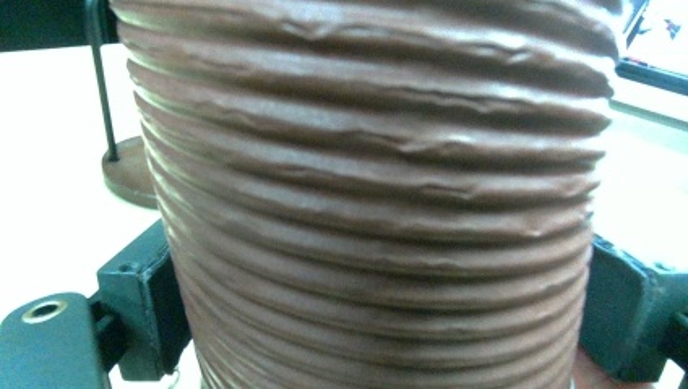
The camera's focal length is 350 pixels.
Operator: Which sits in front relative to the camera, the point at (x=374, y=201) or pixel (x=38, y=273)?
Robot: the point at (x=374, y=201)
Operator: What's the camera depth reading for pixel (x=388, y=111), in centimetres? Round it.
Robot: 4cm
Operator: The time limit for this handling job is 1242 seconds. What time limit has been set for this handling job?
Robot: 1242 seconds.
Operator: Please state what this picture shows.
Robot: The picture shows a close view of a ribbed brown cylindrical object positioned between two dark gripper parts above a pale surface.
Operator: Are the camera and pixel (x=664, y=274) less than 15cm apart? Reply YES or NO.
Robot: YES
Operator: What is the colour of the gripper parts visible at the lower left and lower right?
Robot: The gripper parts are dark, close to black.
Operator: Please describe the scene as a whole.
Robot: A large object with horizontal ridges fills the centre of the view, with gripper parts on either side of it. Behind it is a bright, pale surface, on which a thin dark upright with a round base stands at the left. Part of a dark-edged object with a bright face appears at the upper right.
